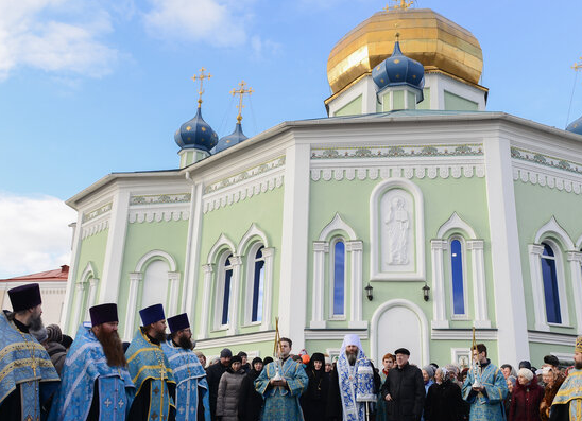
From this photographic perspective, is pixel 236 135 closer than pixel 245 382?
No

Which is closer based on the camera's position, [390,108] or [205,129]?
[390,108]

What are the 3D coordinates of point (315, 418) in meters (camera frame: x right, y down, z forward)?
(0.35, 2.89, 8.61)

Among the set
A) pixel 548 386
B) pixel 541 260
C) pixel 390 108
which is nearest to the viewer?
pixel 548 386

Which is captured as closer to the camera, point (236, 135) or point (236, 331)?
point (236, 331)

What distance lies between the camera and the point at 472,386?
24.0 ft

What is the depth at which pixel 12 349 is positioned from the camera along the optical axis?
15.2 feet

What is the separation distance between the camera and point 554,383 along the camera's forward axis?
24.4 ft

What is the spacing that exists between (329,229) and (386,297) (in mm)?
1984

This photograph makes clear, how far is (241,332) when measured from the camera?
14.4 metres

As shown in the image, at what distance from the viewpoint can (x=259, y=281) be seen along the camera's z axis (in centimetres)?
1487

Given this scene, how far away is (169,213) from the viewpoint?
1740 centimetres

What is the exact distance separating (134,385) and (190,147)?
16599 mm

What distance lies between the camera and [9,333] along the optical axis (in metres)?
4.68

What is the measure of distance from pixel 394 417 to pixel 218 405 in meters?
2.47

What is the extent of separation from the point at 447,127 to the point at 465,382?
7730mm

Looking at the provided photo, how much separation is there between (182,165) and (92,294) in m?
5.43

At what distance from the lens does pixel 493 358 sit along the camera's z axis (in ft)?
40.2

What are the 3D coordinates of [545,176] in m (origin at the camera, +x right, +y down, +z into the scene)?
(5.93, -0.79, 14.09)

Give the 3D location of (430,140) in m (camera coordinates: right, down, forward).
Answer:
(3.22, -1.62, 14.09)

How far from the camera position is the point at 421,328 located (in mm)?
12762

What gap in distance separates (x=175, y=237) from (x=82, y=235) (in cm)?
383

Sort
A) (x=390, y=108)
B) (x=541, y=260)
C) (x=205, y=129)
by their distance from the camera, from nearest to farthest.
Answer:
(x=541, y=260), (x=390, y=108), (x=205, y=129)
